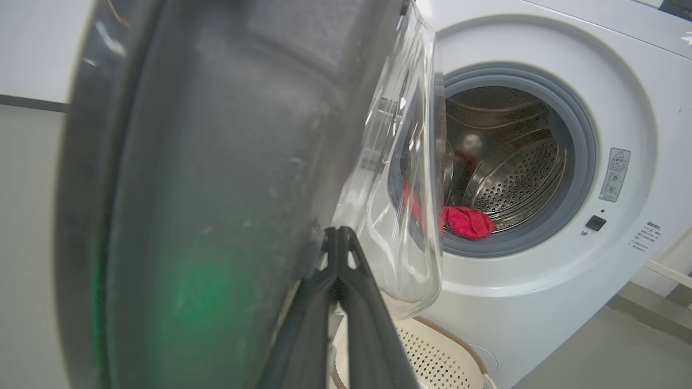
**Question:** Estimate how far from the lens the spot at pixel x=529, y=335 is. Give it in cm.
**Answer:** The spot at pixel x=529, y=335 sits about 49.7 cm away.

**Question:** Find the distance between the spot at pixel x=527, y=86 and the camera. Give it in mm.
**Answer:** The spot at pixel x=527, y=86 sits about 393 mm away.

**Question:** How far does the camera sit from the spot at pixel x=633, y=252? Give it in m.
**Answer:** Depth: 0.390 m.

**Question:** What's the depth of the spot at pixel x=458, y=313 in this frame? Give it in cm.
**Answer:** That's 54.9 cm.

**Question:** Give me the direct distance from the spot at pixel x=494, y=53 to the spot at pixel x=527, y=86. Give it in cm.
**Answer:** That's roughly 7.2 cm.

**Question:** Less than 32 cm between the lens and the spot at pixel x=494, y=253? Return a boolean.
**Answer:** false

